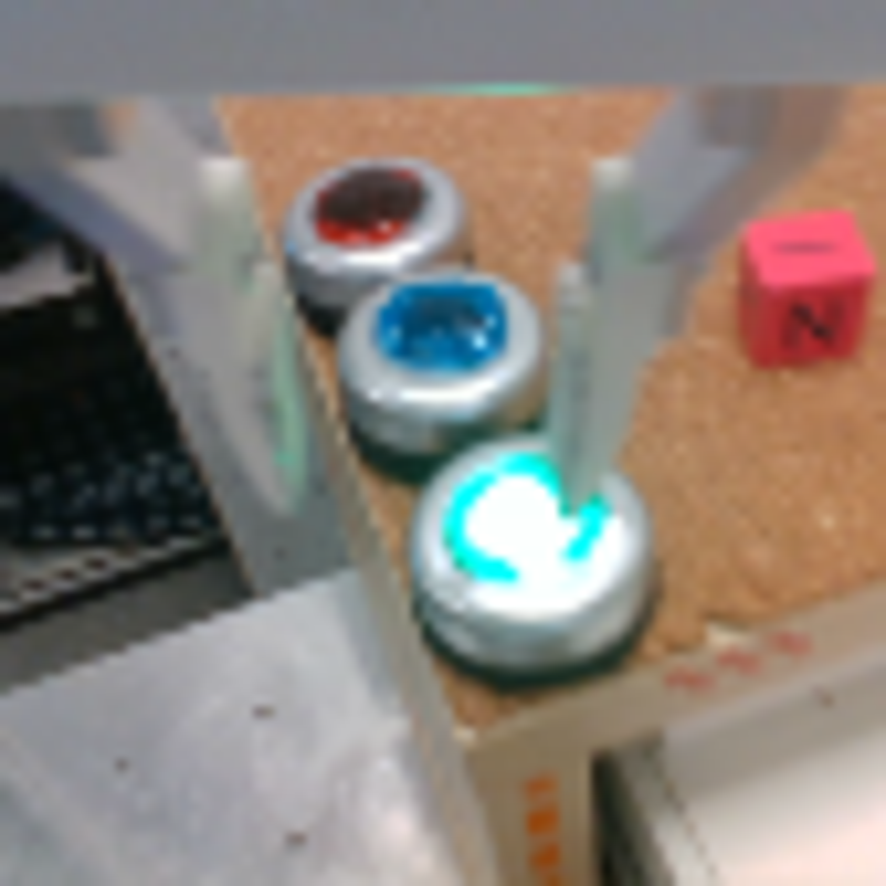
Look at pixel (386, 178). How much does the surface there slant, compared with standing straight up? Approximately 89 deg
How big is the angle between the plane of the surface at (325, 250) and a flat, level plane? Approximately 20 deg
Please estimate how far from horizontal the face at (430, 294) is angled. Approximately 5 deg
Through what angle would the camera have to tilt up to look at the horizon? Approximately 48 deg
